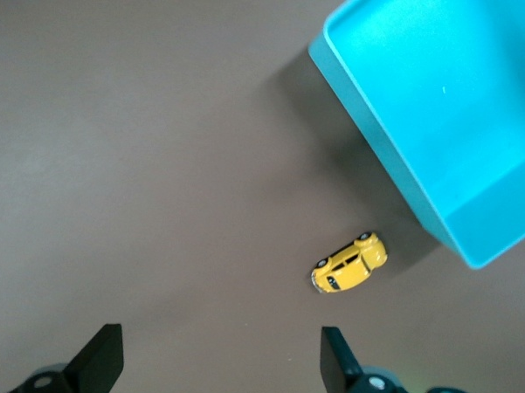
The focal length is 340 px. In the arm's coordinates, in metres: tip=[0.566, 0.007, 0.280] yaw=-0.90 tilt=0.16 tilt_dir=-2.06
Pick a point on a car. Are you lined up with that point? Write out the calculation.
Car: pixel (348, 266)
Spot straight below the gripper: (222, 199)
Error right in the picture ≈ 0.167 m
Error up in the picture ≈ -0.093 m
Picture right, in the arm's axes = (cos(yaw), sin(yaw)) = (cos(-0.90), sin(-0.90)) = (0.622, -0.783)
Picture up, in the arm's axes = (-sin(yaw), cos(yaw)) = (0.783, 0.622)
Move = error right · picture right + error up · picture up = 0.167 · (0.622, -0.783) + (-0.093) · (0.783, 0.622) = (0.031, -0.189) m
Goal = tip + move = (0.566, 0.007) + (0.031, -0.189) = (0.597, -0.182) m
Distance to move = √(0.031² + (-0.189)²) = 0.192 m
Lined up (within 0.02 m)? 0.192 ≥ 0.02, so no
